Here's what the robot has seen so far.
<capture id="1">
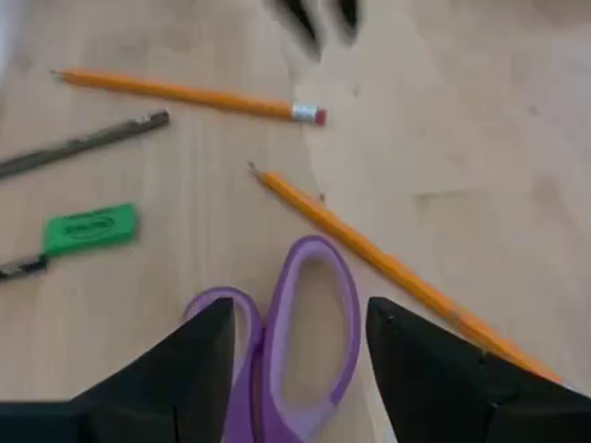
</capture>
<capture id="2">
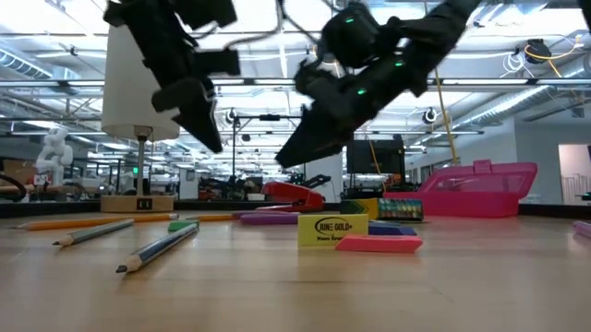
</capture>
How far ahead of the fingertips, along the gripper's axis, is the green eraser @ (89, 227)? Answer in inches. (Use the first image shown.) Approximately 4.3 inches.
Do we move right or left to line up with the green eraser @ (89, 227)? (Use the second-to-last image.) Left.
